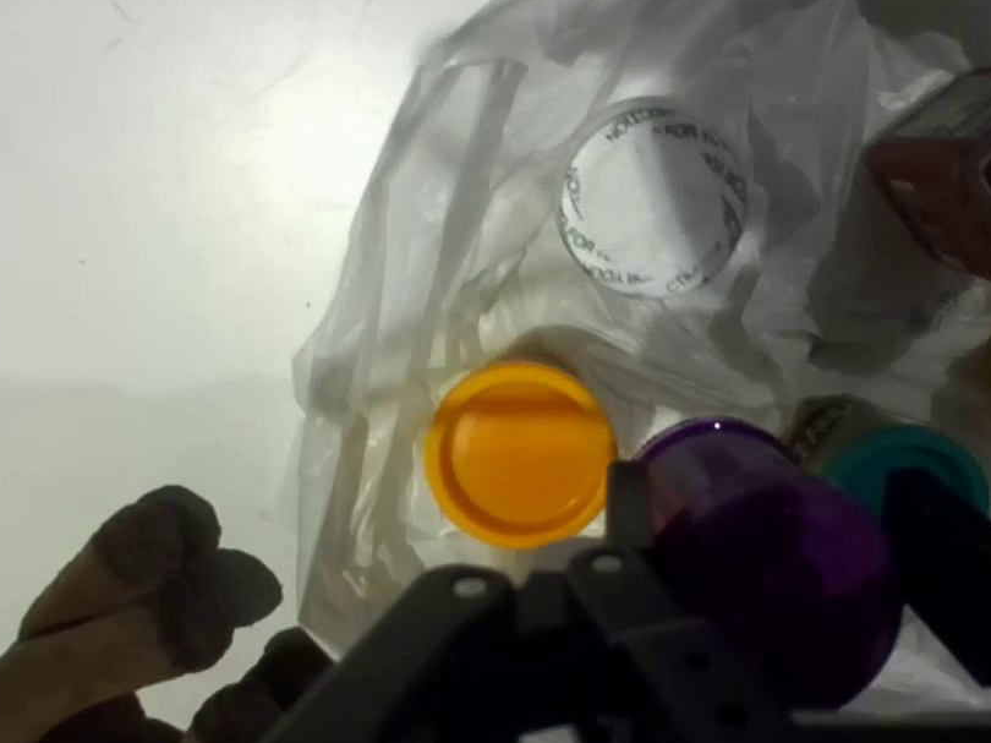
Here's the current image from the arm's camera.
Prompt: will need to grip the white-capped bottle, how wide is it
(Unit: cm) Round it.
Response: 4 centimeters

Prompt: How far is the white-capped bottle from where the picture was taken? (Unit: cm) Round it.
Response: 19 centimeters

